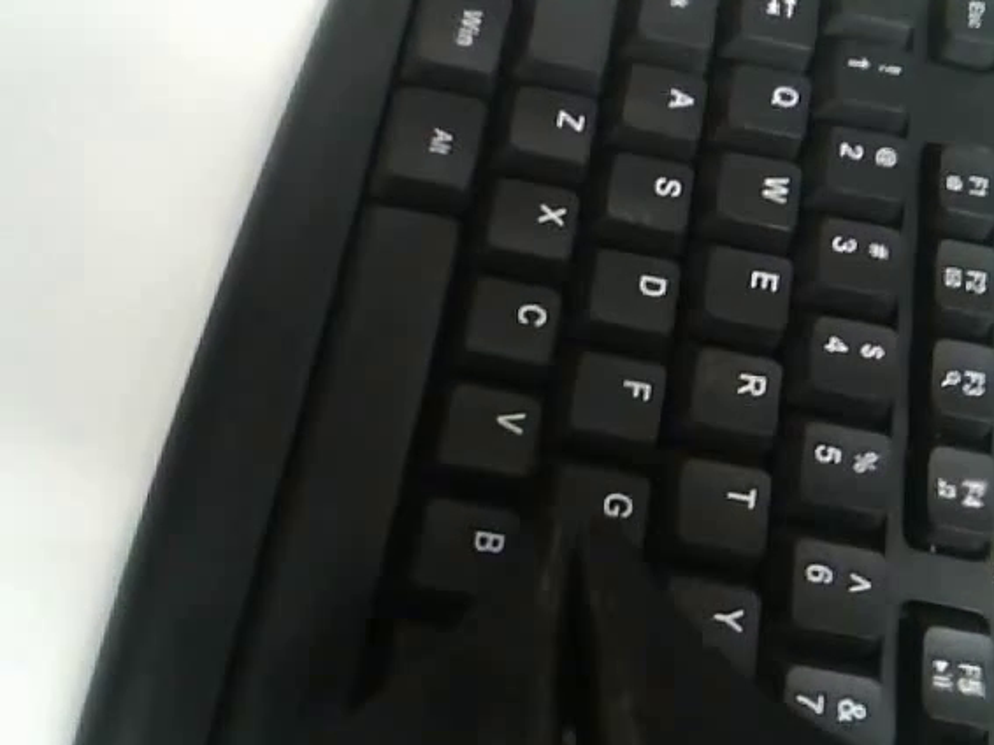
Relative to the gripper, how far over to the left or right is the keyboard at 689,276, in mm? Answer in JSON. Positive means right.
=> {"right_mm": 21}
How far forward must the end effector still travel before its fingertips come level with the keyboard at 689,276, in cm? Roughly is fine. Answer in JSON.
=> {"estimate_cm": 4}
